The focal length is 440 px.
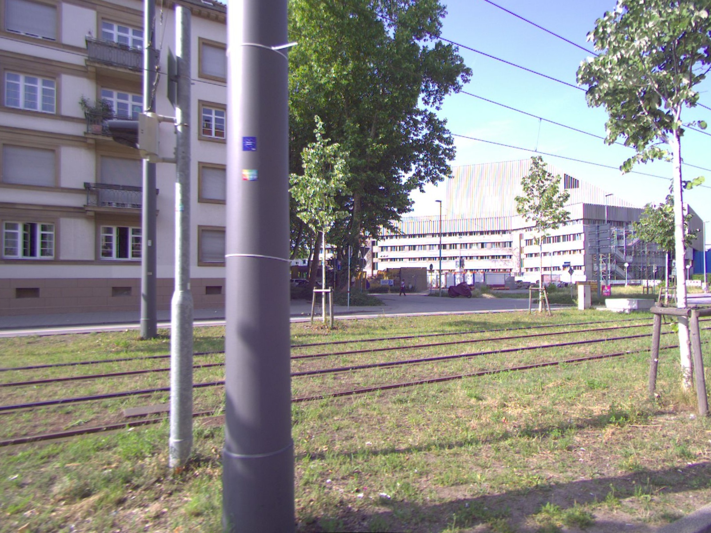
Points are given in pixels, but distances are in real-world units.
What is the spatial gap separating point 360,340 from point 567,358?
15.5 feet

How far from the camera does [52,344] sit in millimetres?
10486

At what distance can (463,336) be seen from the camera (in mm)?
10886

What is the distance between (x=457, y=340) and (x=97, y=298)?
17.6 metres

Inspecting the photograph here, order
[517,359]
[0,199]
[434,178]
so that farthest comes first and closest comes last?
[434,178], [0,199], [517,359]

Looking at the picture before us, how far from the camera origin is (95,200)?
20683mm

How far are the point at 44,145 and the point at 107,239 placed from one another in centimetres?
733

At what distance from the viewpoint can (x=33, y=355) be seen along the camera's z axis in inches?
376

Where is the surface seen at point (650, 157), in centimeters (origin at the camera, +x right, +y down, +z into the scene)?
(348, -123, 510)

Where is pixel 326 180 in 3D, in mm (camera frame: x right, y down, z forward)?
(-821, -2419, 12878)

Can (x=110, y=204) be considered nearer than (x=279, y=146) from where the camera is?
No

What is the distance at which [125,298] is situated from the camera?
2115 cm

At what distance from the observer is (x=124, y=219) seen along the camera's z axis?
21167 mm

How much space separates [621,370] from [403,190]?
1919cm

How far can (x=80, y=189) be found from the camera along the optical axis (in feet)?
66.7

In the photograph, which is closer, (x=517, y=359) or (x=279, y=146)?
(x=279, y=146)

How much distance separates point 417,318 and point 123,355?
9.24 meters

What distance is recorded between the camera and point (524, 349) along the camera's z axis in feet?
29.9

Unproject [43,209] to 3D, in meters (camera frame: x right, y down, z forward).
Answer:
(-13.83, -2.42, 19.70)

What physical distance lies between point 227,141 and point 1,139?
22.7 metres

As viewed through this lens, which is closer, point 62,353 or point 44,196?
point 62,353

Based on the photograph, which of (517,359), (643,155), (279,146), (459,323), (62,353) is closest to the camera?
(279,146)

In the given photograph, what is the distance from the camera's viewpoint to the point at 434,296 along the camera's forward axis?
32436 mm
